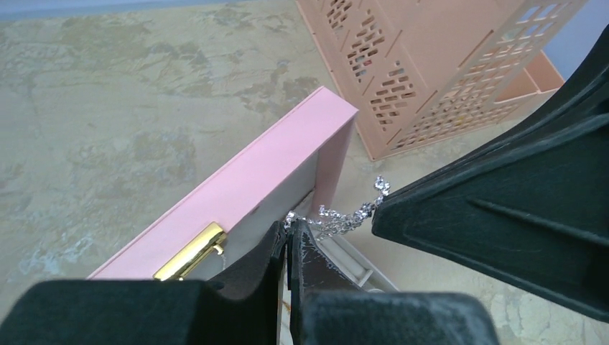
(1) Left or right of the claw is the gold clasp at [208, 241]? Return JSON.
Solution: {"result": "left"}
